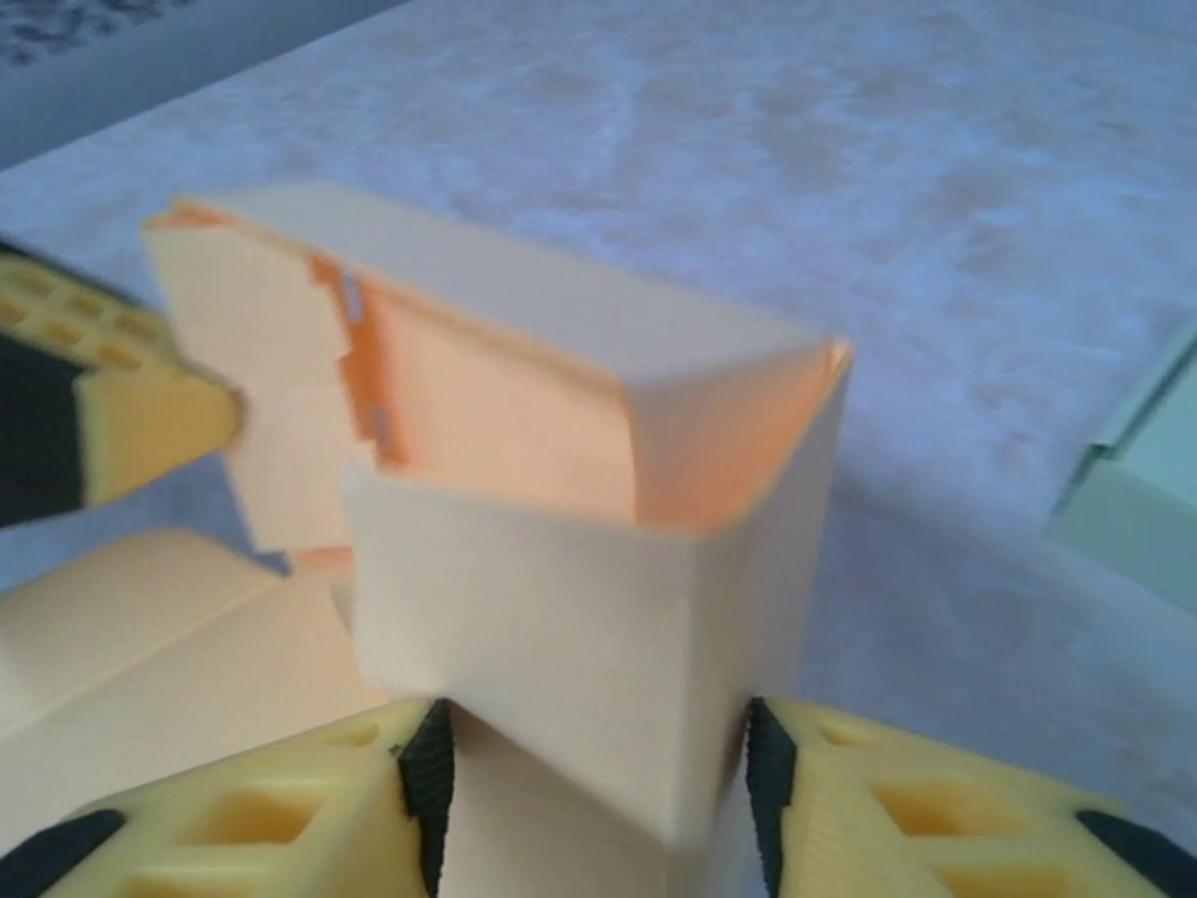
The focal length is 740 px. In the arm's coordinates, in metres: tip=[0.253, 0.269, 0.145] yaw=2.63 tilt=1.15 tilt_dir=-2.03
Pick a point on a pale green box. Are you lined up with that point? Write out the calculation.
Pale green box: pixel (1128, 509)
Where the gripper would land if lowered straight down: (603, 734)
Error right in the picture ≈ 0.152 m
Error up in the picture ≈ 0.097 m
Picture right, in the arm's axes = (cos(yaw), sin(yaw)) = (cos(2.63), sin(2.63)) = (-0.872, 0.490)
Picture up, in the arm's axes = (-sin(yaw), cos(yaw)) = (-0.490, -0.872)
Move = error right · picture right + error up · picture up = 0.152 · (-0.872, 0.490) + 0.097 · (-0.490, -0.872) = (-0.180, -0.010) m
Goal = tip + move = (0.253, 0.269) + (-0.180, -0.010) = (0.073, 0.259) m
Length of the move = √((-0.180)² + (-0.010)²) = 0.180 m
Lined up (within 0.02 m)? 0.180 ≥ 0.02, so no
